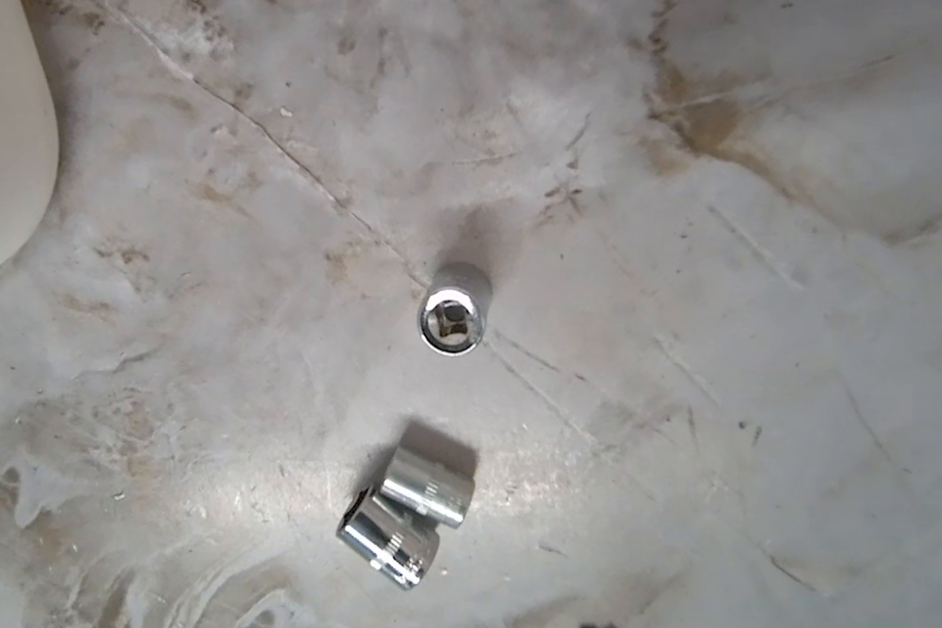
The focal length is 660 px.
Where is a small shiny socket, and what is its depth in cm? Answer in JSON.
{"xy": [393, 539], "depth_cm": 18.3}
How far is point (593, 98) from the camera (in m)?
0.16
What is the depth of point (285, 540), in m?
0.21
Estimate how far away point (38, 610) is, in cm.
23.2
